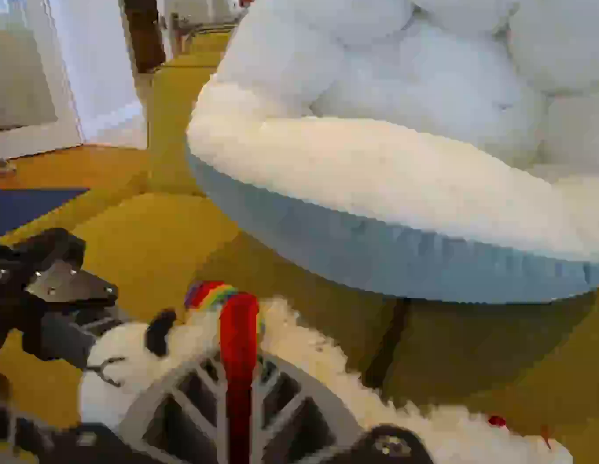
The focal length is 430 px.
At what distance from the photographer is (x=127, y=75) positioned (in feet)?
11.901

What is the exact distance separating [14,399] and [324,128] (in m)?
0.399

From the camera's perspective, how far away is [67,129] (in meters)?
3.173

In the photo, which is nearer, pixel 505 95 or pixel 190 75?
pixel 505 95

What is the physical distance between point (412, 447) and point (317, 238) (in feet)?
0.962

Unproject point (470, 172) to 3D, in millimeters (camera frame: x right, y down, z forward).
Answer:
(141, -49, 360)

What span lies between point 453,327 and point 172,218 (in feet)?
1.482

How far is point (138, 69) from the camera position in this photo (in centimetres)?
387.1

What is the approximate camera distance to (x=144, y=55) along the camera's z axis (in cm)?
381.1

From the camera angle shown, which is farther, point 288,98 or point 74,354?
point 288,98

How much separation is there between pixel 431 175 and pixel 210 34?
2.868ft

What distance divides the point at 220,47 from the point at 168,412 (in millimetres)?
1032

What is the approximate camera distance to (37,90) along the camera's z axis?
3.019 metres

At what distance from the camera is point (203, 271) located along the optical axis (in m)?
0.538

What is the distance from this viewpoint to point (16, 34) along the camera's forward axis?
2.790m

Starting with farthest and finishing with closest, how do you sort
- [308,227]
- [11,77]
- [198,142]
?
[11,77]
[198,142]
[308,227]

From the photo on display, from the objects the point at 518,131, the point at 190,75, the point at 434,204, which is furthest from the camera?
the point at 190,75

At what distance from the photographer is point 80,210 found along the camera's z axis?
782mm

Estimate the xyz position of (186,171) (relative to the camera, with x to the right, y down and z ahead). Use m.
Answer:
(-0.222, -0.124, 0.838)

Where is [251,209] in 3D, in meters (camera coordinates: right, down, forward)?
(-0.043, -0.021, 0.392)

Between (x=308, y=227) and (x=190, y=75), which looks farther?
(x=190, y=75)

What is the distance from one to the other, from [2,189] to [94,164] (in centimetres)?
64.3

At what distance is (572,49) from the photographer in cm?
42.5
